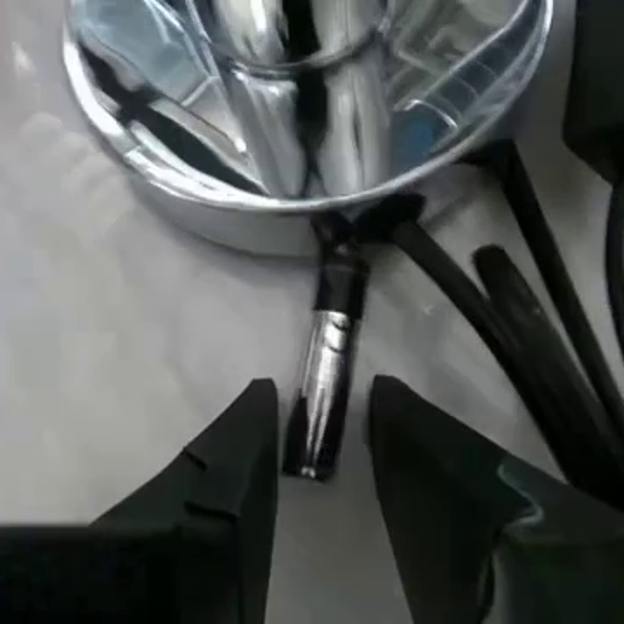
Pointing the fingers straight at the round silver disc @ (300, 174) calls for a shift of 0.007m to the left and 0.044m up.
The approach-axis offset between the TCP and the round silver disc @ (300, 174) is 0.006m.
